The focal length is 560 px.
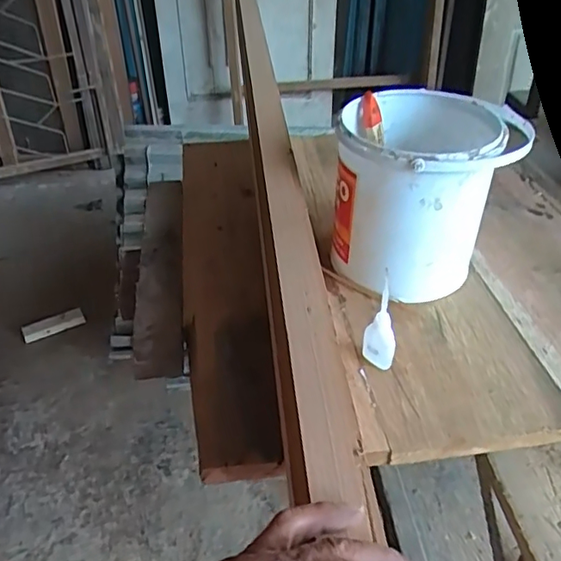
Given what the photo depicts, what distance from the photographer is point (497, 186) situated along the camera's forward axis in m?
0.876

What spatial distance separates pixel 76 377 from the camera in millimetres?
1832

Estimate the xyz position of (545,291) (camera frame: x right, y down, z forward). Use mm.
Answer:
(327, 13, 698)

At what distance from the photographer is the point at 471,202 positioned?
2.066ft

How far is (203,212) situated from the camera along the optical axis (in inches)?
32.70

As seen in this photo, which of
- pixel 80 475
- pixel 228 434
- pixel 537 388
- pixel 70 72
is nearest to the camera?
pixel 228 434

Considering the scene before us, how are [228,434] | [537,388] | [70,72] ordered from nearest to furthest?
[228,434] < [537,388] < [70,72]

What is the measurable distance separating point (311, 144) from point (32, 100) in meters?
1.643

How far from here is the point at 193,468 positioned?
1.490 metres

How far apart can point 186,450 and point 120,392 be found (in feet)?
1.295

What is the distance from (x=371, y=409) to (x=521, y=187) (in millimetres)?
529

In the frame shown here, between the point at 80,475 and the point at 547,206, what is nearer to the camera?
the point at 547,206

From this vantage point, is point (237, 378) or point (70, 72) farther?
point (70, 72)

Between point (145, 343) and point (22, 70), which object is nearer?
point (145, 343)

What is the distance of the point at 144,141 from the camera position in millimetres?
1856

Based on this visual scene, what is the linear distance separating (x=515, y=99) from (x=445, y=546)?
44.62 inches

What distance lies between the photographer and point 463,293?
70.0cm

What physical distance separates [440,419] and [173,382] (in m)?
1.014

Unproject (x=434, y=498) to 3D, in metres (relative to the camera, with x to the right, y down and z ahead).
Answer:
(0.398, 0.565, 1.468)

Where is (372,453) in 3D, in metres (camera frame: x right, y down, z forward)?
(0.084, 0.157, 0.515)

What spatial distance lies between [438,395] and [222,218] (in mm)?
401

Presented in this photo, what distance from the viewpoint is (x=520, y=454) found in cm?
58.6

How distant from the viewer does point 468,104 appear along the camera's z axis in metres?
0.687
